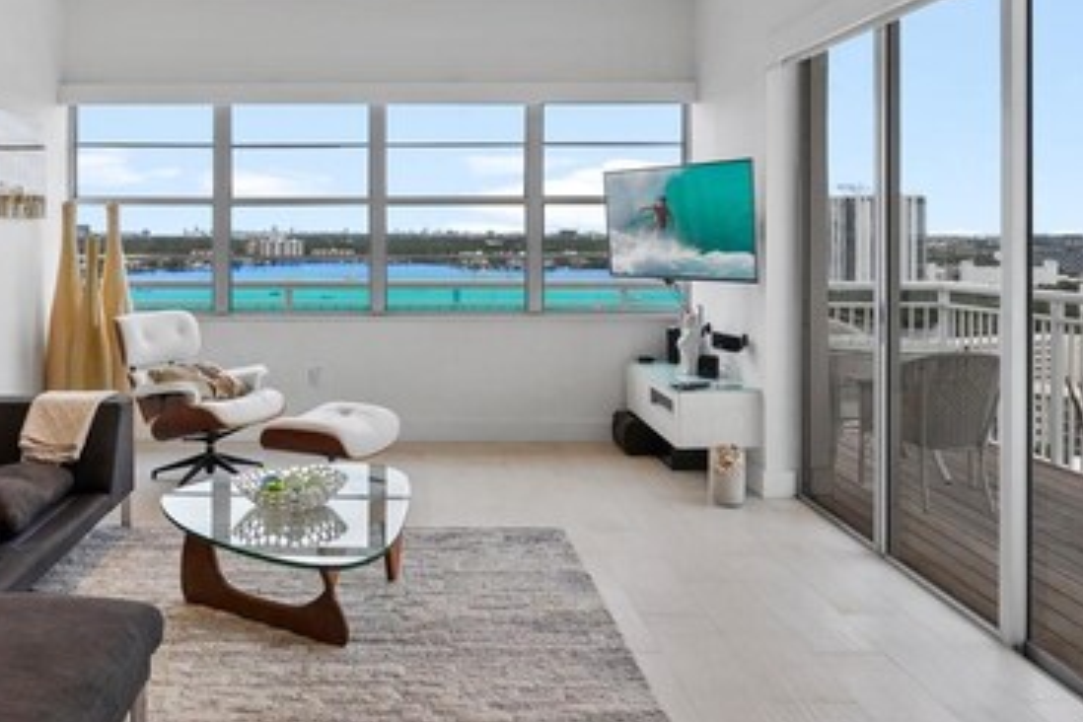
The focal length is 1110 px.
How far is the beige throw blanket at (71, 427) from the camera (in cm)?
418.0
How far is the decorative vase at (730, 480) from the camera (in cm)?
526.2
